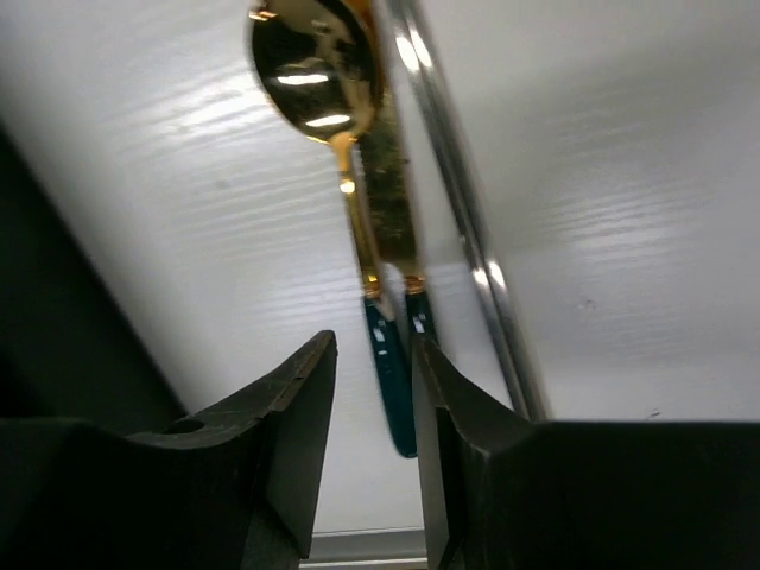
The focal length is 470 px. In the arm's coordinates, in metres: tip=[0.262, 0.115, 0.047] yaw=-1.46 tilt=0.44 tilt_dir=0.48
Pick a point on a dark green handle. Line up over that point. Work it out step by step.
Dark green handle: at (392, 367)
Spot straight below the gripper: (389, 297)
Gap right in the image ≈ 0.002 m
Gap up in the image ≈ -0.029 m
Image right, in the arm's axes = (cos(yaw), sin(yaw)) = (cos(-1.46), sin(-1.46)) = (0.111, -0.994)
Image up, in the arm's axes = (-sin(yaw), cos(yaw)) = (0.994, 0.111)
Move = gap right × image right + gap up × image up = 0.002 × (0.111, -0.994) + (-0.029) × (0.994, 0.111) = (-0.029, -0.005) m
Target = tip + move = (0.262, 0.115) + (-0.029, -0.005) = (0.233, 0.110) m
Length of the move = √((-0.029)² + (-0.005)²) = 0.029 m
Lined up already (within 0.02 m)? 0.029 ≥ 0.02, so no
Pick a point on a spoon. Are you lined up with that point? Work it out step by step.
Spoon: at (315, 62)
Spot straight below the gripper: (389, 297)
Gap right in the image ≈ -0.016 m
Gap up in the image ≈ 0.081 m
Image right, in the arm's axes = (cos(yaw), sin(yaw)) = (cos(-1.46), sin(-1.46)) = (0.111, -0.994)
Image up, in the arm's axes = (-sin(yaw), cos(yaw)) = (0.994, 0.111)
Move = gap right × image right + gap up × image up = -0.016 × (0.111, -0.994) + 0.081 × (0.994, 0.111) = (0.079, 0.025) m
Target = tip + move = (0.262, 0.115) + (0.079, 0.025) = (0.341, 0.140) m
Length of the move = √(0.079² + 0.025²) = 0.083 m
Lined up (within 0.02 m)? 0.083 ≥ 0.02, so no
